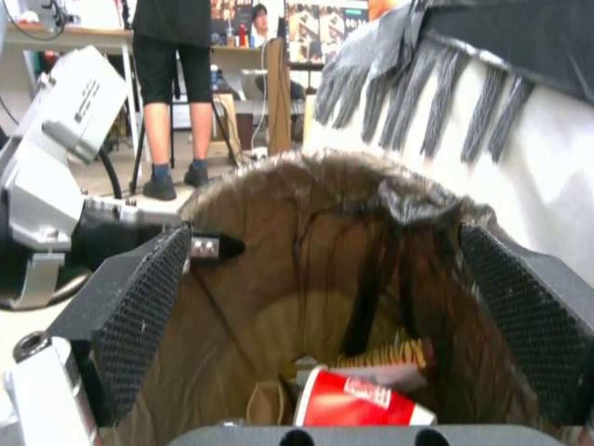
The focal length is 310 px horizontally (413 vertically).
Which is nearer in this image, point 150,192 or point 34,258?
point 34,258

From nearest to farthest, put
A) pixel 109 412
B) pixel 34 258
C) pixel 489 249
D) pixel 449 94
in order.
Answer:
1. pixel 109 412
2. pixel 489 249
3. pixel 34 258
4. pixel 449 94

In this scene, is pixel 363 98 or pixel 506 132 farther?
pixel 363 98

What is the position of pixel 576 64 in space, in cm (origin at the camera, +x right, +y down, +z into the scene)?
(21.2, -9.0, 23.0)

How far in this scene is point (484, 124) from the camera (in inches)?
11.97

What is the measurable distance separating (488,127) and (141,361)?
33.5cm

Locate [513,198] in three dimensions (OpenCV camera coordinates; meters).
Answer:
(0.197, -0.016, 0.276)

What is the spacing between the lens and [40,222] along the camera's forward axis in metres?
0.165

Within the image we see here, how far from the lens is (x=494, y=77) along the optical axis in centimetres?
29.9

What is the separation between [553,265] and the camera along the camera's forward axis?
3.44 inches

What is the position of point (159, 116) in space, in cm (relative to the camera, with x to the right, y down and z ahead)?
(-66.0, -38.3, 146.6)

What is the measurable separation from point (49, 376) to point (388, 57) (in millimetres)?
472

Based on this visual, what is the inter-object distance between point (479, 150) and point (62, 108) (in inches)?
13.72

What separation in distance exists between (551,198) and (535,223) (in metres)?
0.019

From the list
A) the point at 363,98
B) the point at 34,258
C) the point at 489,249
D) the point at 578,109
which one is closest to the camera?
the point at 489,249

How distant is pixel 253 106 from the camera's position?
245.2 cm

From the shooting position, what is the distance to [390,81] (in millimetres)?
449

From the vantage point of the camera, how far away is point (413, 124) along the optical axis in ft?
1.314

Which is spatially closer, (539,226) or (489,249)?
(489,249)

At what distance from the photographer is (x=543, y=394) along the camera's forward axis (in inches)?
3.16

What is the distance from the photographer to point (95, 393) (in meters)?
0.069

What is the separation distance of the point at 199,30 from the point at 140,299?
1.599m

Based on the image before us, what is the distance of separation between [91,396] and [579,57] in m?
0.329
